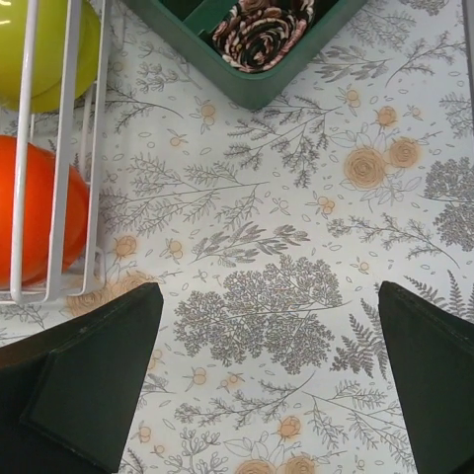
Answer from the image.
Must the end effector translate rightward to align with the rack @ 85,276? (yes/no) no
gripper pushed 8 inches where it points... still short of the rack @ 85,276? (yes/no) no
